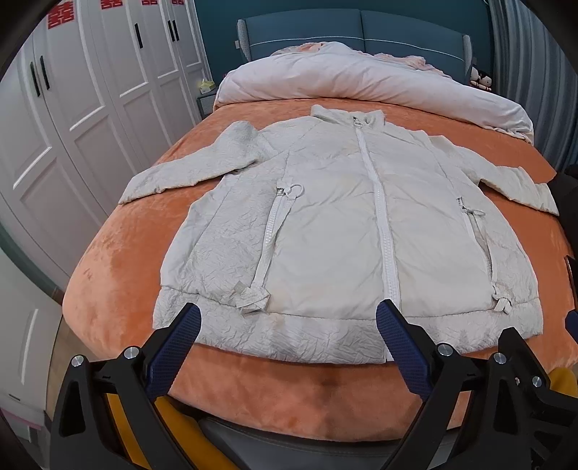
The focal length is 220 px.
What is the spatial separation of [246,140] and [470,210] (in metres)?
0.477

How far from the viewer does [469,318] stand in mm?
173

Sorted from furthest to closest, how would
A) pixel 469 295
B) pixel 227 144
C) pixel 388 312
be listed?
pixel 227 144, pixel 469 295, pixel 388 312

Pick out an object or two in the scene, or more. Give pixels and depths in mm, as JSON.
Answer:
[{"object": "large off-white zip-up jacket", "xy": [335, 224], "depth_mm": 274}, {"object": "orange bedspread", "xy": [119, 260], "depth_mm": 331}]

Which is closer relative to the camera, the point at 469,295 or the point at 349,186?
the point at 469,295

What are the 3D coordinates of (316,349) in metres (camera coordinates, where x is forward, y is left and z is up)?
(0.186, -0.025, -0.096)

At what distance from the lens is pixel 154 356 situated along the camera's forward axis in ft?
0.210

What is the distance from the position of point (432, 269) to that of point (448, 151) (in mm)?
379

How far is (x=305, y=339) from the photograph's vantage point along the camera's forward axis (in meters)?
0.192

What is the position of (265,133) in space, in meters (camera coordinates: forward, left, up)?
(0.535, 0.063, 0.286)

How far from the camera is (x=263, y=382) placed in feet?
0.665

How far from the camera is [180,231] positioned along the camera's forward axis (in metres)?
0.283

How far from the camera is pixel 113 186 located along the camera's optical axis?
0.940 meters

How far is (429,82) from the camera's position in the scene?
61.0 centimetres

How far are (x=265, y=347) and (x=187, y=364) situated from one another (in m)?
0.111

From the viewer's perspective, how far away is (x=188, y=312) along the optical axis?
94mm

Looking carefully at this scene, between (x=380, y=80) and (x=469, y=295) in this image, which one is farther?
(x=380, y=80)

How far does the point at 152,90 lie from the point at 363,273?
5.490 ft
